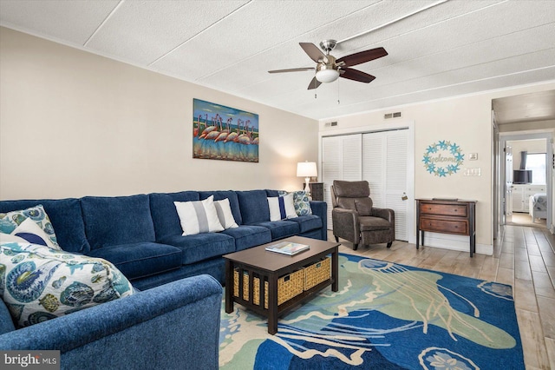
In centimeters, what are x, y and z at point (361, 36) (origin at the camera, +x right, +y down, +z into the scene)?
(79, -141, 261)

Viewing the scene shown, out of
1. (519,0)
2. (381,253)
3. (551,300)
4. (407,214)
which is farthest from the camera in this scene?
(407,214)

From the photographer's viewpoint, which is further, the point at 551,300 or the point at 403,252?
the point at 403,252

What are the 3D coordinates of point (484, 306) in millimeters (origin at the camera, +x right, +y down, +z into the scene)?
(1814, 1061, 2414)

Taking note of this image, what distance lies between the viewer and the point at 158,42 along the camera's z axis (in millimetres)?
2738

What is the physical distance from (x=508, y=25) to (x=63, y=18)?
384 centimetres

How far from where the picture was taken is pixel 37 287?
0.80 meters

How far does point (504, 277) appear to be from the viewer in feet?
10.3

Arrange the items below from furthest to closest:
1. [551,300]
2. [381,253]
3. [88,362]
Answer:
[381,253], [551,300], [88,362]

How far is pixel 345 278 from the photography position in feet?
10.1

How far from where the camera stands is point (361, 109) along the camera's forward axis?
5.28m

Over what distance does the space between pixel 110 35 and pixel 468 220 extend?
16.2 ft

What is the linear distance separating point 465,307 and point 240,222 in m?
2.61

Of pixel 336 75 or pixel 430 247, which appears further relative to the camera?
pixel 430 247

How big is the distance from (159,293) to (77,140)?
2.63 metres

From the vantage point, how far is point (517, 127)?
237 inches

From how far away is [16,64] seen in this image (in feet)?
8.04

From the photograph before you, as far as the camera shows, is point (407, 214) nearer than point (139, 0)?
No

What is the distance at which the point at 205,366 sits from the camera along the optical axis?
40.1 inches

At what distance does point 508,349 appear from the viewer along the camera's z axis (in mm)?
1799

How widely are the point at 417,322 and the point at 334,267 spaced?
0.83m

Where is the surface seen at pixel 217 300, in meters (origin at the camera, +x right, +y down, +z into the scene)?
(-0.23, 0.43, 1.04)

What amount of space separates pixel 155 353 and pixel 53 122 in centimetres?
275
